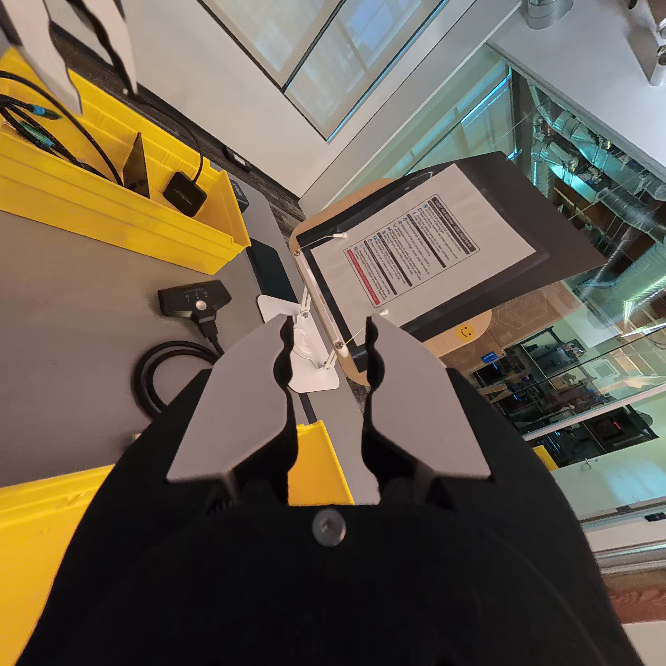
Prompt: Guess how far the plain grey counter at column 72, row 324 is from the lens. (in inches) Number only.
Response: 12

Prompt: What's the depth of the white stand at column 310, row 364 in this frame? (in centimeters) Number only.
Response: 58

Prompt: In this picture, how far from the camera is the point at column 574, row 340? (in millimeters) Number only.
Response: 4807

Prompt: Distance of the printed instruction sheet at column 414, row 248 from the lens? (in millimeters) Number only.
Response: 452

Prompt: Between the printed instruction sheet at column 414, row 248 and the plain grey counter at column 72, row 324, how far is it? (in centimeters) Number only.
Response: 46

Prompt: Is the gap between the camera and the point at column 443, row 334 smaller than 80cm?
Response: yes

